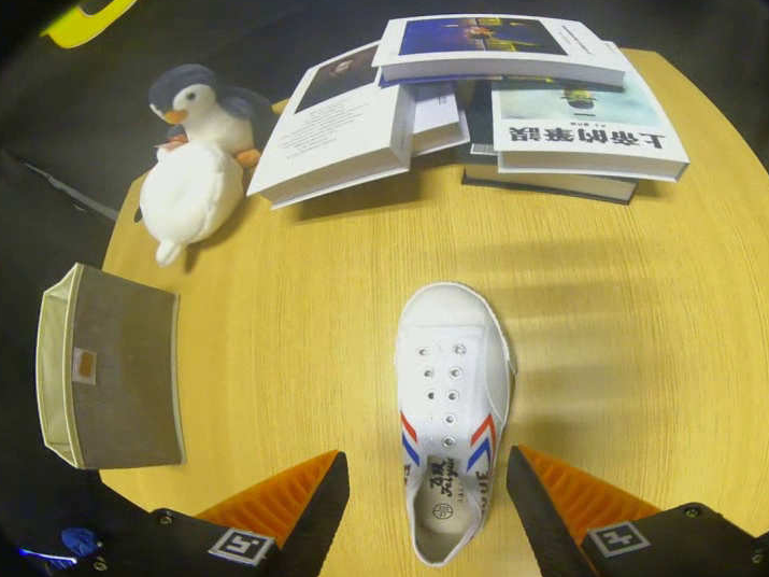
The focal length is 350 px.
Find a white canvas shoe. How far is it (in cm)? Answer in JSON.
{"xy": [451, 411], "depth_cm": 23.2}
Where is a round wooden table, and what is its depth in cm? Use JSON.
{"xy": [653, 346], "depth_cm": 24.6}
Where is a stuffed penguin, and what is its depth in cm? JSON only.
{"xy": [215, 122], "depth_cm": 33.6}
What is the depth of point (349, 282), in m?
0.338
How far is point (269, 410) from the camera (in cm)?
33.4
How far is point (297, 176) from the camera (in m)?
0.277
